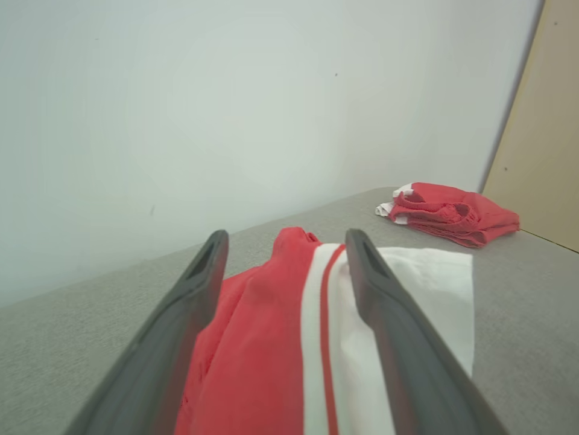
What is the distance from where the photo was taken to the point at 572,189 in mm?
843

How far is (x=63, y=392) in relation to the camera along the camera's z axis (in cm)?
18.6

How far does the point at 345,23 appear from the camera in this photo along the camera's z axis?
0.571 m

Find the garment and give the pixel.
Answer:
(271, 339)

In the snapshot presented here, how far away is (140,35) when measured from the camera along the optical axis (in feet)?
1.281

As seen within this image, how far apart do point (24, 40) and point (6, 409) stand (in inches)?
15.11

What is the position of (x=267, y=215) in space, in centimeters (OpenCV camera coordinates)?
(-4.7, -0.4, 62.9)

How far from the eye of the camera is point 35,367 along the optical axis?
0.202 meters

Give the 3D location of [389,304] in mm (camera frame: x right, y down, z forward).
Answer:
(27, 24, 79)

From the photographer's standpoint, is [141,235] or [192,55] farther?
[141,235]

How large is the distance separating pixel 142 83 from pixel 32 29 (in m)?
0.128

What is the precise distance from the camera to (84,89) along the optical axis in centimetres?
37.4

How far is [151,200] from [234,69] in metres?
0.254

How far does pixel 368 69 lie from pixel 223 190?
1.341ft

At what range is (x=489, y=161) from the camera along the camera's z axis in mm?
1146

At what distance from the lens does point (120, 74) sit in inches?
15.43

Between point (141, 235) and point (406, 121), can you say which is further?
point (406, 121)

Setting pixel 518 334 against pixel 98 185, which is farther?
pixel 98 185
